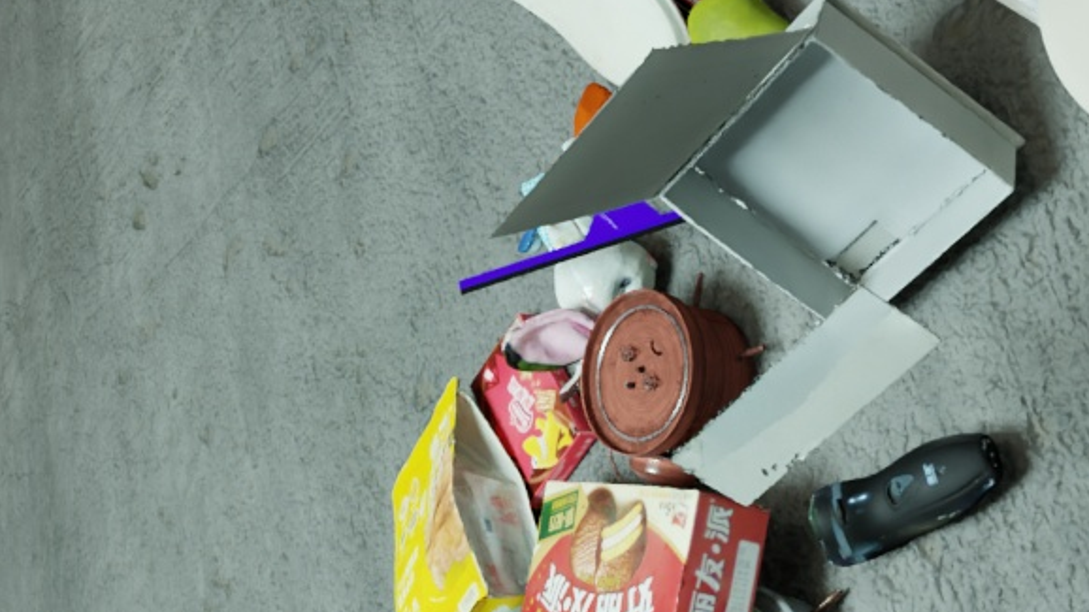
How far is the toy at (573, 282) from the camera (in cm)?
132.6
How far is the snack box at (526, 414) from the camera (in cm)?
139.1
